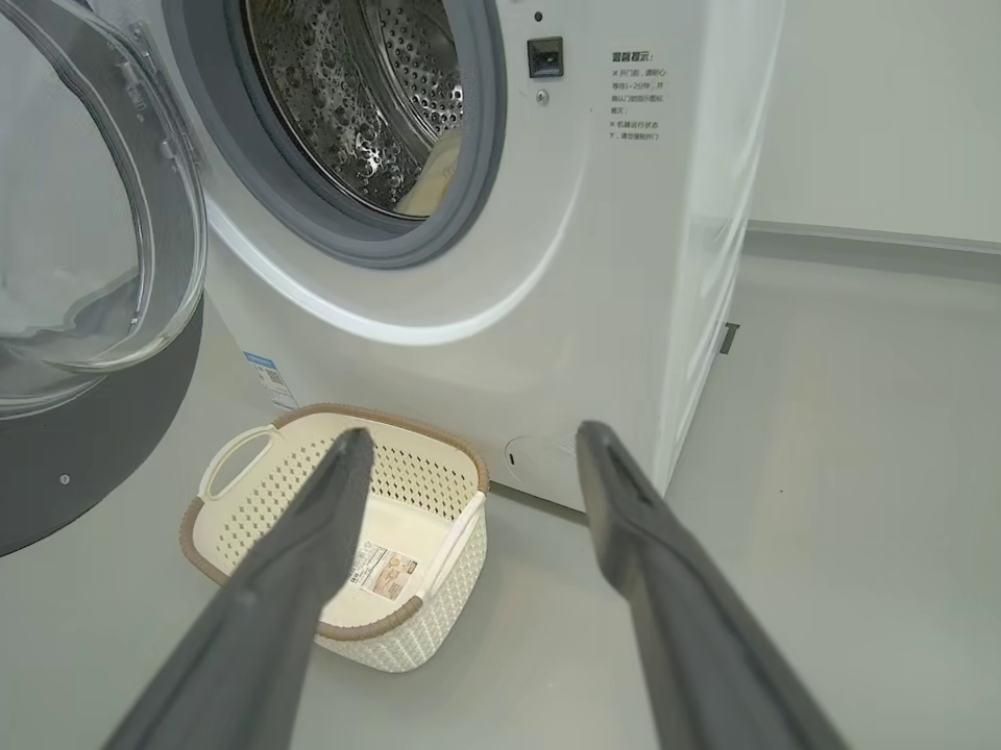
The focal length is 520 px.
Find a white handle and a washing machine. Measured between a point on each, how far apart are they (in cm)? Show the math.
White handle: at (255, 433), depth: about 57.0 cm
Washing machine: at (479, 157), depth: about 36.9 cm
Offset in the image plane: about 33.0 cm
Depth offset = 57.0 - 36.9 = 20.1 cm
Total distance = sqrt(offset in the image plane^2 + depth offset^2) = sqrt(33.0^2 + 20.1^2) = 38.6 cm
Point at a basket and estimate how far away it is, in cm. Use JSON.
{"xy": [386, 621], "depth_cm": 37.8}
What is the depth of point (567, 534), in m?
0.583
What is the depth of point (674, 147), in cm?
28.8
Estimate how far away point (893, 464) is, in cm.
58.9
